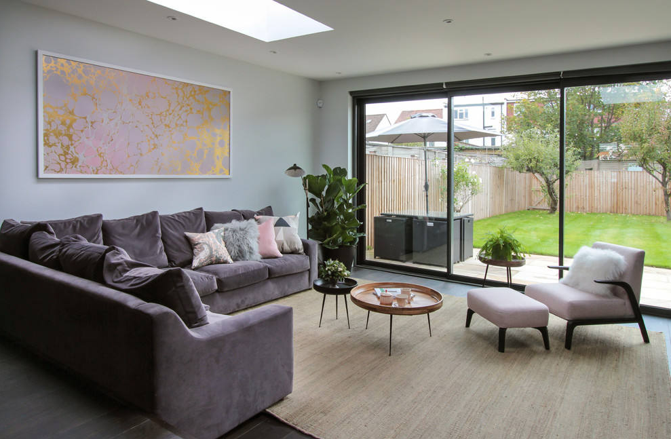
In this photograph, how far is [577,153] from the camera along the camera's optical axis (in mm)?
5053

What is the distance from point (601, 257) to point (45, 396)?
398 cm

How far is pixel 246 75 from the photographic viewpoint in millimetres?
5645

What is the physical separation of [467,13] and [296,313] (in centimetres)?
306

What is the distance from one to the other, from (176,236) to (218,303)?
839mm

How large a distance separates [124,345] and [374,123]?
5.11m

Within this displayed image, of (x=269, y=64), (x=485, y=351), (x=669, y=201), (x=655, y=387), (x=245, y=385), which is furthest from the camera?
(x=269, y=64)

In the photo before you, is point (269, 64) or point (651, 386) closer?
point (651, 386)

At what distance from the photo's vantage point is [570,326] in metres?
3.66

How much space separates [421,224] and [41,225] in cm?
443

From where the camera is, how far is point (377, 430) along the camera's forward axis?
2.48 metres

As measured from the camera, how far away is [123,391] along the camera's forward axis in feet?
7.26

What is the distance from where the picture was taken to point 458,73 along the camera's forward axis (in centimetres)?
566

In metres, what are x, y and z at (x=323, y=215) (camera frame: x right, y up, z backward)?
(-0.16, 0.05, -6.06)

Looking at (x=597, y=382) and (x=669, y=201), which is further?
(x=669, y=201)

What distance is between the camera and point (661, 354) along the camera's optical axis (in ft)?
11.7

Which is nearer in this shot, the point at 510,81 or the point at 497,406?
the point at 497,406

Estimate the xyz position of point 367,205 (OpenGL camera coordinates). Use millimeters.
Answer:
(466, 198, -6754)

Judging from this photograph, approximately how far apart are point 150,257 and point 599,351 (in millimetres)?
3872

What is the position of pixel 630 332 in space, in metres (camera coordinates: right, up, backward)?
(2.60, -0.99, -4.08)

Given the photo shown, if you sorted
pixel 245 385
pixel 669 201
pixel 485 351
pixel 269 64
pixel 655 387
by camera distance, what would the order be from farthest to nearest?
pixel 269 64 → pixel 669 201 → pixel 485 351 → pixel 655 387 → pixel 245 385

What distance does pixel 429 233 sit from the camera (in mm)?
6220

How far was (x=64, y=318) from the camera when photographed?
257 cm
